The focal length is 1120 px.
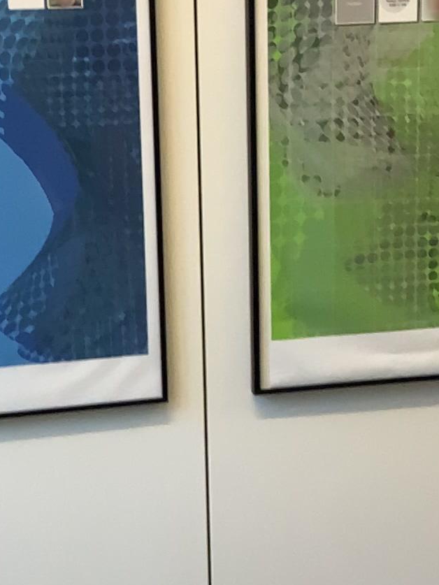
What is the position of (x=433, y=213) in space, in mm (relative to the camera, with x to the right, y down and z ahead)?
(416, -154, 2179)

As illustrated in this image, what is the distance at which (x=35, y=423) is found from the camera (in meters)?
2.18

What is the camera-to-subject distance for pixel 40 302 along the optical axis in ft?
6.83

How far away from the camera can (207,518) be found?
2303 millimetres

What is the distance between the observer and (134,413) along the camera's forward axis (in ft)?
7.26

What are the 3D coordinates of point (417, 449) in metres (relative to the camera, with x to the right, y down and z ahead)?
(0.41, 0.32, 2.35)

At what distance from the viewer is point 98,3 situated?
195 centimetres

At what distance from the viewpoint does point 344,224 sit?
215 centimetres

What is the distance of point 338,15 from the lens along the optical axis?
203cm

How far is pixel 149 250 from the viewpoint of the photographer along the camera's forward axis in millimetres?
2096

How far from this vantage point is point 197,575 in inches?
91.9
